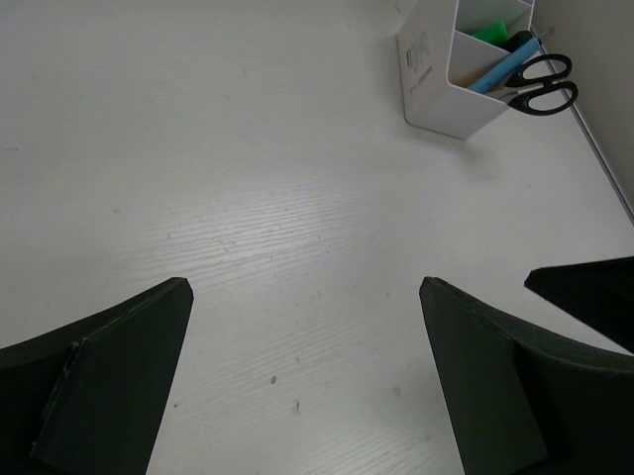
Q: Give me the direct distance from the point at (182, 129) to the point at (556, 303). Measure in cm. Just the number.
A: 31
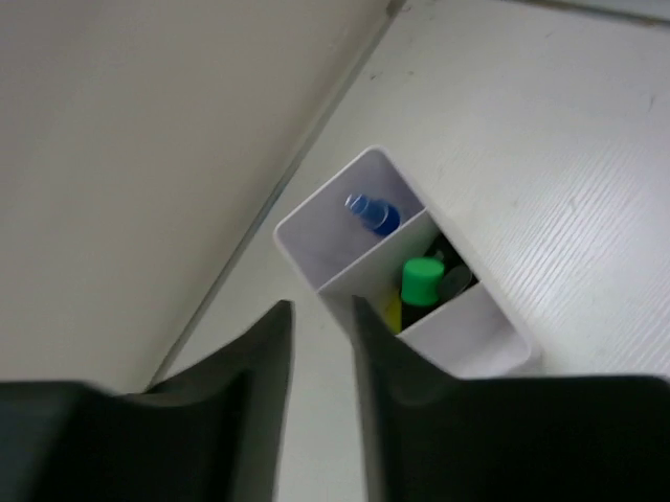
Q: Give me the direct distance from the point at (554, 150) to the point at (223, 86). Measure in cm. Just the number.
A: 30
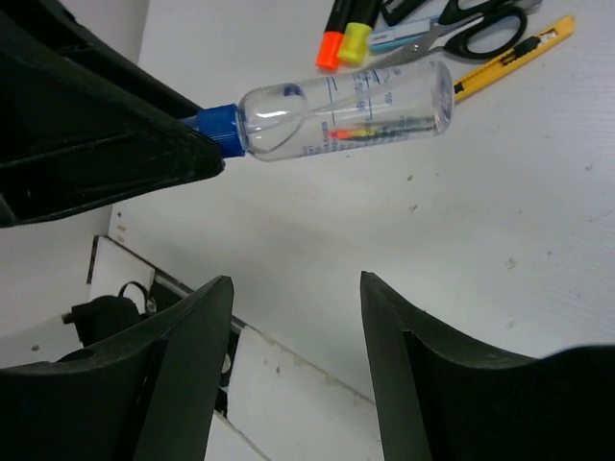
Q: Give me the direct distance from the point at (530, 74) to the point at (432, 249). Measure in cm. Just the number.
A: 15
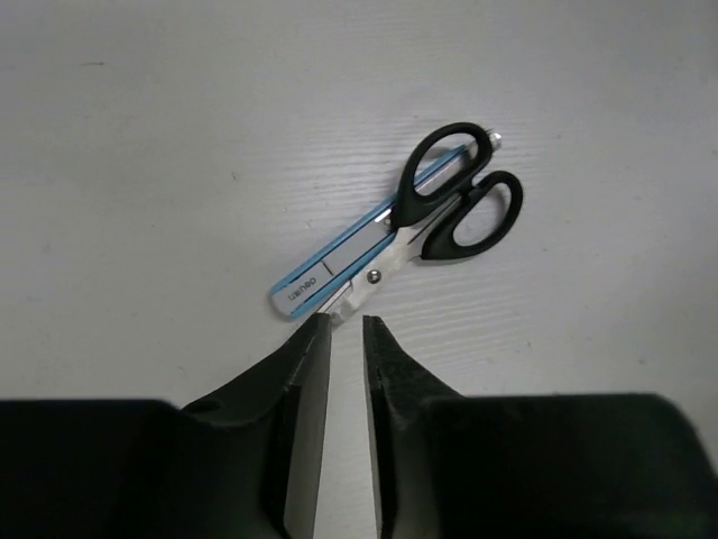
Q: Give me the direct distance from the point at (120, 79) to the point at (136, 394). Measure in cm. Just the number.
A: 15
